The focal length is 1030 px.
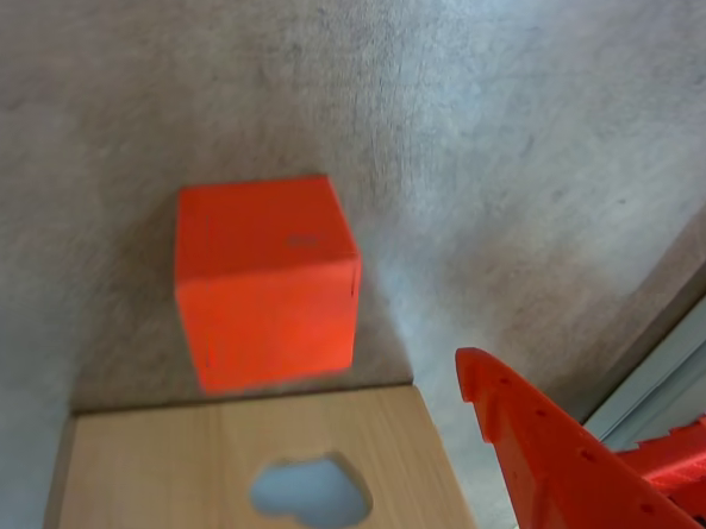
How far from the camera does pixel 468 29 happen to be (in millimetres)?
165

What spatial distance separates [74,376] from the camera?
0.201 metres

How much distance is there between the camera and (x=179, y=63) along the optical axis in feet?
0.468

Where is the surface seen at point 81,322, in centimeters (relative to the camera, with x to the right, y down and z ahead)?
(-5.0, 1.1, 18.6)

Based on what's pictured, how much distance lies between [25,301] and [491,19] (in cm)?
9.2

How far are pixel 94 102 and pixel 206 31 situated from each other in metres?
0.019

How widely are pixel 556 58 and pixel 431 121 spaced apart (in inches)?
1.02

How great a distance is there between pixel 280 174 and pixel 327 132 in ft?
0.038

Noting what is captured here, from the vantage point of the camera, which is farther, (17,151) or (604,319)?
(604,319)

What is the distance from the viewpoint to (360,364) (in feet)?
0.863

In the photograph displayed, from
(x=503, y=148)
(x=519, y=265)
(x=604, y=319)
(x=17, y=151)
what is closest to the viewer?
(x=17, y=151)

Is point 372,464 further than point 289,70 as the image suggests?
Yes

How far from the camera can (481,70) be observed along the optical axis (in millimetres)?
176

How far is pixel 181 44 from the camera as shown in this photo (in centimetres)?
14.0

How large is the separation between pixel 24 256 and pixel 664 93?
135 millimetres

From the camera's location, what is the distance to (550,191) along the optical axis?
8.95 inches

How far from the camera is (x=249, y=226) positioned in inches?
6.02

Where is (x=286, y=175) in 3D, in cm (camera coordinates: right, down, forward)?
(-1.2, -1.6, 17.5)

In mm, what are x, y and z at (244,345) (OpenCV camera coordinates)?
(-17, 13, 156)

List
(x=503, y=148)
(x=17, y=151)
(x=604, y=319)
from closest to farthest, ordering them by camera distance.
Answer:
(x=17, y=151) → (x=503, y=148) → (x=604, y=319)

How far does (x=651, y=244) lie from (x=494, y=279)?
59mm

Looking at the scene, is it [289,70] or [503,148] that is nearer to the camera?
[289,70]

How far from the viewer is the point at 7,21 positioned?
0.410 ft
